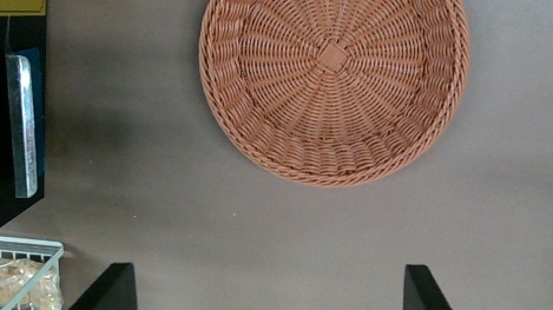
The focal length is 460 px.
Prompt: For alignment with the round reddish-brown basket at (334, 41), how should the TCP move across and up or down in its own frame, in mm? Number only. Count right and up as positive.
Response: [46, 86]

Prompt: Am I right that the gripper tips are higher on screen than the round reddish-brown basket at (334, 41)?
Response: no

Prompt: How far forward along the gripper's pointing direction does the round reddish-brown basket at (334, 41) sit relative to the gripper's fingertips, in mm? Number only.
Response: 390

